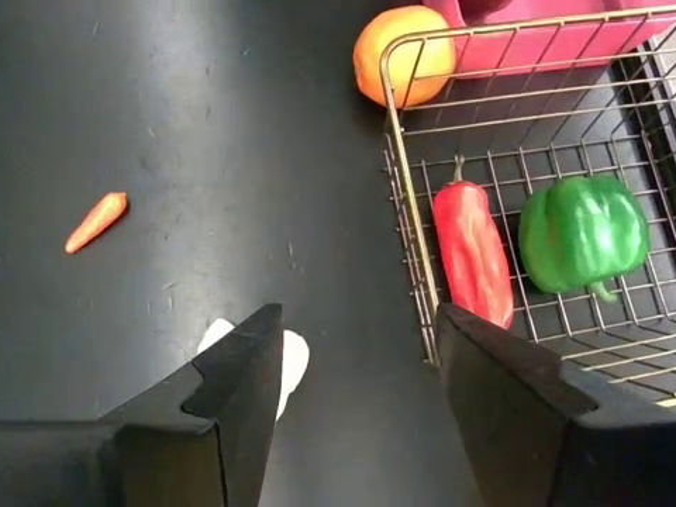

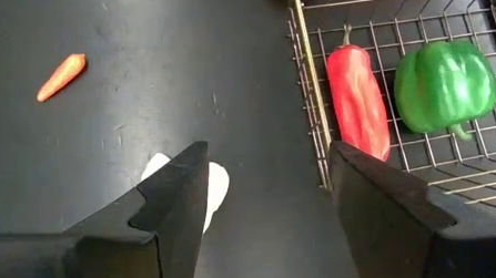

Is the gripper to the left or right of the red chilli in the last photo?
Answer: Left.
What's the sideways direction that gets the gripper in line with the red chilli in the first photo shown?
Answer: Right.
